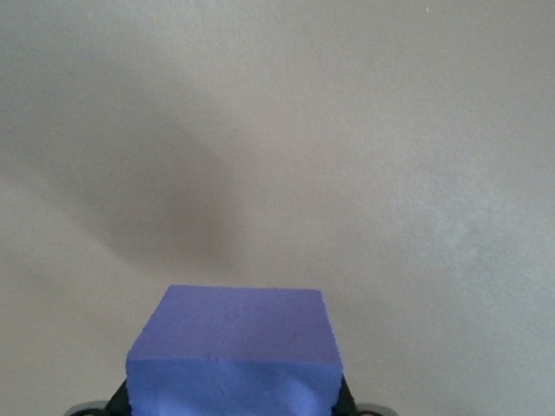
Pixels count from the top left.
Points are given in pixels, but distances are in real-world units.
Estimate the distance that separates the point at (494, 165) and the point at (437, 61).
0.067 m.
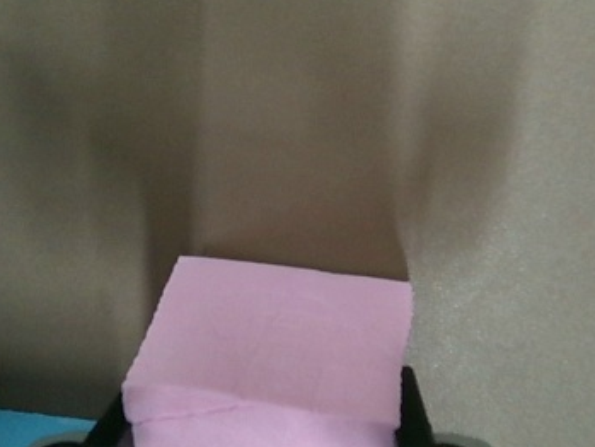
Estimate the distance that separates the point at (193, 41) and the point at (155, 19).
0.011 m.
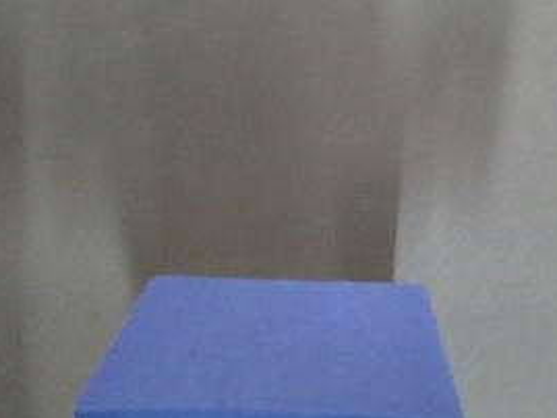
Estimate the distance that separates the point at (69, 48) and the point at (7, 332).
0.077 m.
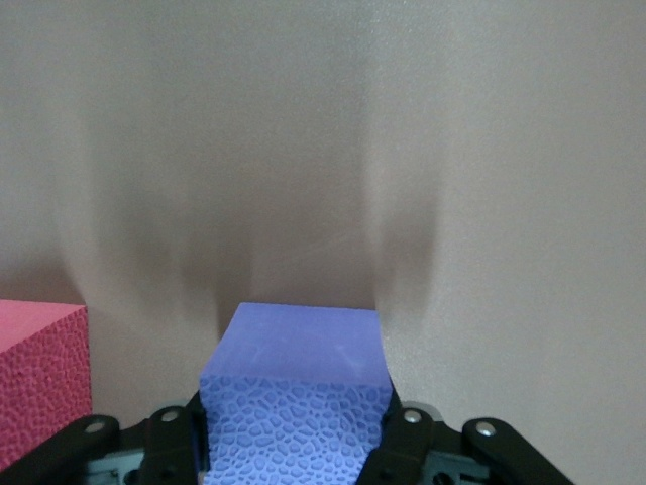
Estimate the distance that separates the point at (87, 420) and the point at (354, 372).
0.075 m.
